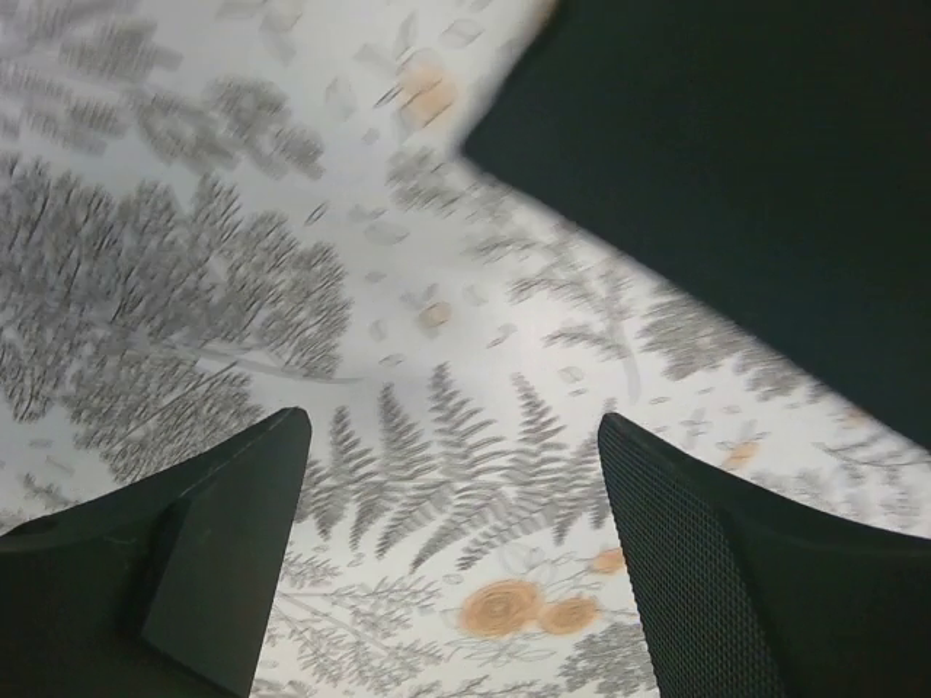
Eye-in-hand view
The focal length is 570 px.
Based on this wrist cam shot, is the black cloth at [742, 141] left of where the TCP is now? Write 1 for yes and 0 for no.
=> 0
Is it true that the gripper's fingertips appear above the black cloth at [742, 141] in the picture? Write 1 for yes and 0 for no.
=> 0
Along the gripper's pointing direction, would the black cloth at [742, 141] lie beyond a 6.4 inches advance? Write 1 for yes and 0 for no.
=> 0
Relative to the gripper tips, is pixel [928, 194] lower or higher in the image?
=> higher
